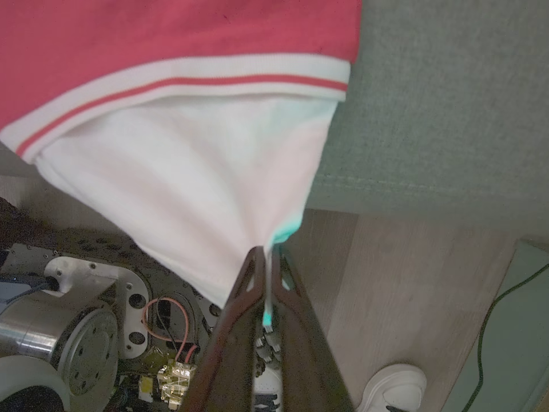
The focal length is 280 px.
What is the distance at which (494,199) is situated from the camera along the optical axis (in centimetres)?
18.1

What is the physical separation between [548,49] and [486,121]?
41 millimetres

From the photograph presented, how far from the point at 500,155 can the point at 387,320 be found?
1.760 ft

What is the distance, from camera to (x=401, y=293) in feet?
1.939

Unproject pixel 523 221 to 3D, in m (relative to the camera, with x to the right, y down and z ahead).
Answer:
(0.164, 0.010, 0.187)

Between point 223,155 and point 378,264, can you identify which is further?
point 378,264

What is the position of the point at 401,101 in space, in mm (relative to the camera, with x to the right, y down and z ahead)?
(69, -57, 161)

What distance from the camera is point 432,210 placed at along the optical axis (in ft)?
0.614

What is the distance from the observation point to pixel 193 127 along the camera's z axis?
139 mm

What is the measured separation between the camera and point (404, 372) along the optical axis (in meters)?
0.628

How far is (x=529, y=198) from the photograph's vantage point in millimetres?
178

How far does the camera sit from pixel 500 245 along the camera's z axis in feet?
1.910

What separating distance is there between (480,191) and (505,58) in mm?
74

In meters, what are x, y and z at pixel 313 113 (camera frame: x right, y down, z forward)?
(0.018, -0.043, 0.136)

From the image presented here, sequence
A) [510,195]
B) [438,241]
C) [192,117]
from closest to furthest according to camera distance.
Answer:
[192,117] → [510,195] → [438,241]

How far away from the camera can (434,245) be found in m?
0.569

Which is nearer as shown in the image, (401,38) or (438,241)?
(401,38)

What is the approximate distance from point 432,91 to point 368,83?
3.4cm

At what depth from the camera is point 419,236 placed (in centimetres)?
56.7

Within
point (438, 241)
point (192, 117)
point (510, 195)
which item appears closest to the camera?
point (192, 117)

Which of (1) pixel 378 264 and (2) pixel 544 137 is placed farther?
(1) pixel 378 264

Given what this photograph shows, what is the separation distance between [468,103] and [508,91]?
0.020 metres
